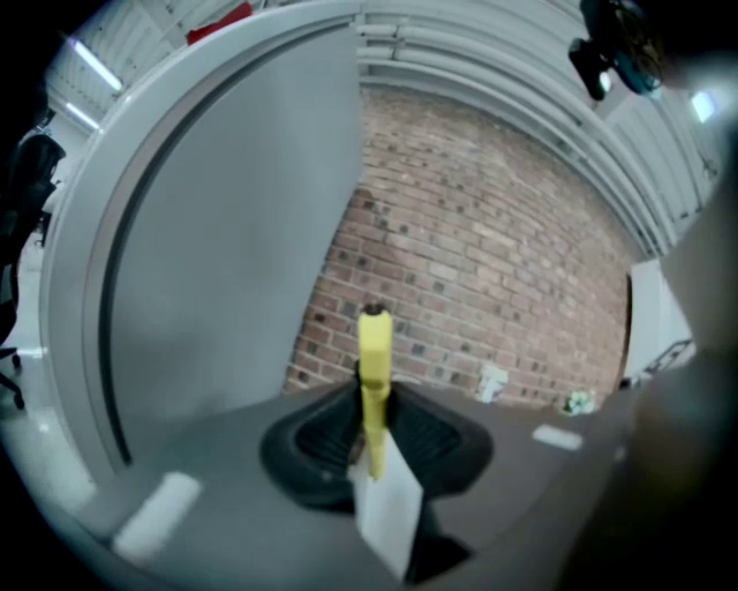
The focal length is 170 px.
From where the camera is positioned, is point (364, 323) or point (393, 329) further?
point (393, 329)

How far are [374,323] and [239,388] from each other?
1.233ft

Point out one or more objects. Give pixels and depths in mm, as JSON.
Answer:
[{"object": "yellow utility knife", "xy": [375, 371], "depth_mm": 81}]

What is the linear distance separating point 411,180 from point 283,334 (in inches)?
29.17

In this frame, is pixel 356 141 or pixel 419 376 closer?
pixel 356 141

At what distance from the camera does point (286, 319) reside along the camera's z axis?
423mm

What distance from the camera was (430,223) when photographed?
2.025ft

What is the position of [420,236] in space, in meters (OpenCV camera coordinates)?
(0.187, -0.223, 0.613)

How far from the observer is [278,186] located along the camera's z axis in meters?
0.23

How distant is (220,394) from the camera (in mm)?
225

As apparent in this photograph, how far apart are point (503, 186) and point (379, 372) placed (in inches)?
39.84

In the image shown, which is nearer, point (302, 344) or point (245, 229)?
point (245, 229)

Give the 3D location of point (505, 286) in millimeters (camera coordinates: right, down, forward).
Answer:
(534, -36, 583)

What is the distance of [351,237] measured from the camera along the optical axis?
620mm

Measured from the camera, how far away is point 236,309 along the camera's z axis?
23.6 cm

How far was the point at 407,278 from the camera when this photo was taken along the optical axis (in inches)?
23.54

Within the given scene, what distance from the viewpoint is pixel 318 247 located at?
1.564 feet

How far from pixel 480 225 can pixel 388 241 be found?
1.294ft
